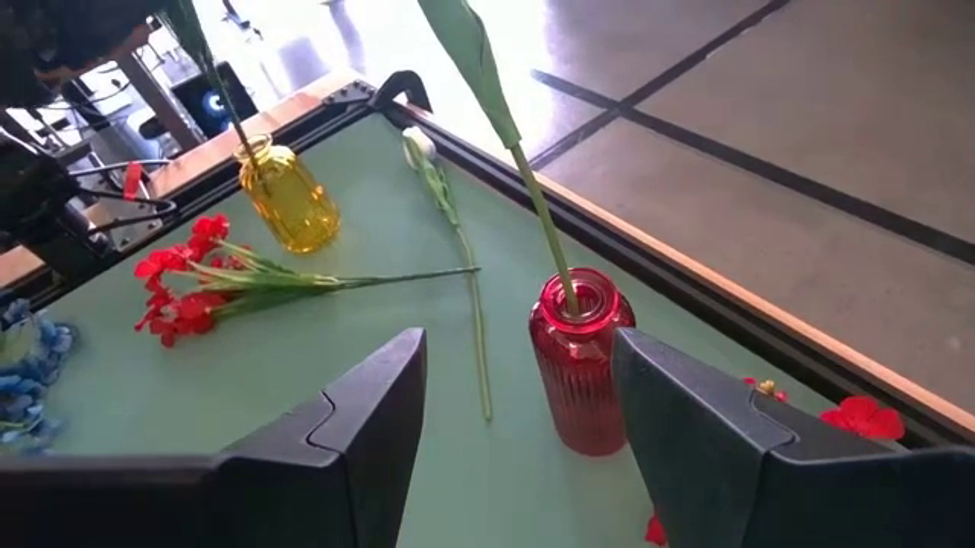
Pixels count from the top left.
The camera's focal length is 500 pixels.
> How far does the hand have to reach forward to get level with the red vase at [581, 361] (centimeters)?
about 9.8 cm
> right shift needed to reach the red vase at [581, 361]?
yes
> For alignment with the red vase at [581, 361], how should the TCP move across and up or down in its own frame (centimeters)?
right: 3.3 cm / down: 6.1 cm
